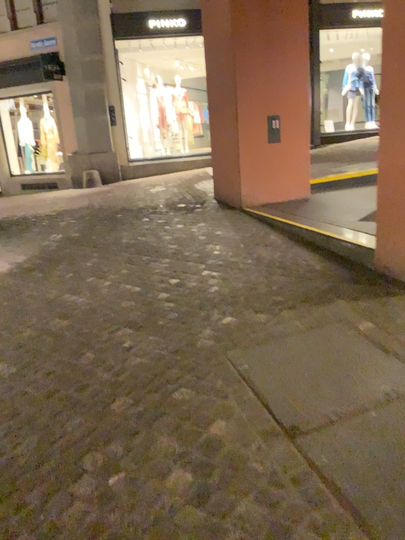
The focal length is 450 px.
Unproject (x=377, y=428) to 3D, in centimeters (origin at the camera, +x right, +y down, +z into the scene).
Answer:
(69, 65, 177)

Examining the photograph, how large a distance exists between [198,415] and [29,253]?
3511mm

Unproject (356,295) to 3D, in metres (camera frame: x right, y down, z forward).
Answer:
(1.00, 0.20, 2.89)

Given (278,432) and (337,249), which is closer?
(278,432)

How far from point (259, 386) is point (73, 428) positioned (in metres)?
0.88

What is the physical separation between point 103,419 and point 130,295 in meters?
1.43

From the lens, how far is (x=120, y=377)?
238 cm

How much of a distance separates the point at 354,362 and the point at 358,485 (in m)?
0.75

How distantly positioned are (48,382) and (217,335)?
0.97 meters

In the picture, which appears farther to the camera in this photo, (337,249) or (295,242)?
(295,242)

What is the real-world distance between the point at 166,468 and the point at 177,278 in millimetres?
1969

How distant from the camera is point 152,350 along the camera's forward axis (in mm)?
2607

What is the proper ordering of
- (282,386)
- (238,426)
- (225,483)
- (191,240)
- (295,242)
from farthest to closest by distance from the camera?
1. (191,240)
2. (295,242)
3. (282,386)
4. (238,426)
5. (225,483)

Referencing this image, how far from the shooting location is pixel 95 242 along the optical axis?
194 inches

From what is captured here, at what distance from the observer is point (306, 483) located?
61.9 inches

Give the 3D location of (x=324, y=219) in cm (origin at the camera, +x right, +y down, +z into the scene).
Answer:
(120, -43, 438)

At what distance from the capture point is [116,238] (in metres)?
4.96

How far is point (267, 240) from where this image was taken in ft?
13.7

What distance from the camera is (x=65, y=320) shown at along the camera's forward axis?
3.17 m

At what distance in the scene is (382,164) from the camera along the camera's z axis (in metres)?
2.93

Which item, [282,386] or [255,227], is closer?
[282,386]

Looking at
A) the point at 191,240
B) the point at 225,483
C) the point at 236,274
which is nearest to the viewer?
the point at 225,483

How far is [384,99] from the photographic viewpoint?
282 cm
